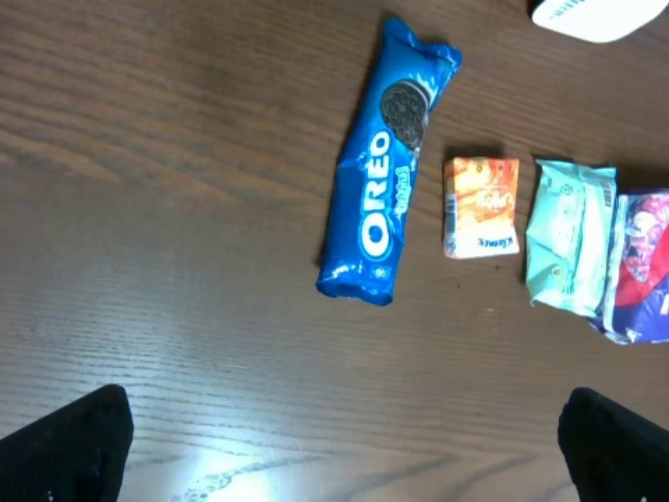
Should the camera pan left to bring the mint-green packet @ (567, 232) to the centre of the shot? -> no
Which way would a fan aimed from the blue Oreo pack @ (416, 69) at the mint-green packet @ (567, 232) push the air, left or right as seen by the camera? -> right
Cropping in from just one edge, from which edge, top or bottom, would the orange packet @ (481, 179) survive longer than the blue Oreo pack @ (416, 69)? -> top
